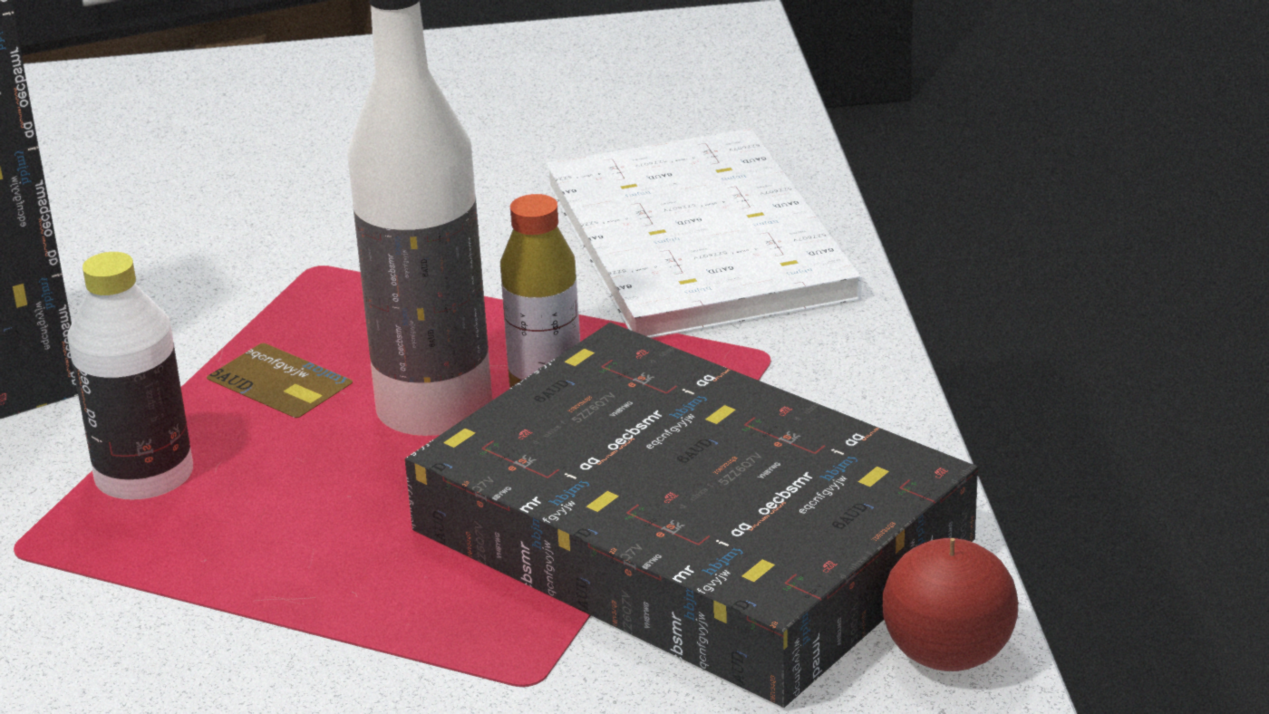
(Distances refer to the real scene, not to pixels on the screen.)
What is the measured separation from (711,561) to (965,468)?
0.169m

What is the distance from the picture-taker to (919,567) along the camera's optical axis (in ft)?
4.418

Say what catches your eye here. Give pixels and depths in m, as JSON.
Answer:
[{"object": "bottle", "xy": [128, 384], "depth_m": 1.496}, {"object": "book", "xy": [700, 234], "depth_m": 1.757}]

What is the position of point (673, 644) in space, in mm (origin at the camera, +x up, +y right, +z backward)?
(-160, 22, -1385)

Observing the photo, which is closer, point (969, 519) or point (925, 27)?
point (969, 519)

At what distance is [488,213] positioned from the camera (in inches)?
72.36

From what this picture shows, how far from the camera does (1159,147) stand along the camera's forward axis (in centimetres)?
329.7

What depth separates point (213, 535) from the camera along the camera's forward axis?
1.504 meters

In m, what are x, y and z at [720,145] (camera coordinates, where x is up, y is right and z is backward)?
(0.159, 0.064, -1.871)

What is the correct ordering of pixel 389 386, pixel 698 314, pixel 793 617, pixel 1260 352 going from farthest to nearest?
pixel 1260 352
pixel 698 314
pixel 389 386
pixel 793 617

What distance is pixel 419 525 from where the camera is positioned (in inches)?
58.76

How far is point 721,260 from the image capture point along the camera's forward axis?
1.724m

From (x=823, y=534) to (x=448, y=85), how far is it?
0.754 m

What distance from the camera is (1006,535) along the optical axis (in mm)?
2583

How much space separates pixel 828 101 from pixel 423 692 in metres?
2.153

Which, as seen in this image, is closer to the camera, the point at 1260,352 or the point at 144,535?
the point at 144,535

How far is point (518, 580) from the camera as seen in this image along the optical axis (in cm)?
145.3

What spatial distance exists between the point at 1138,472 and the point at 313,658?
1456mm
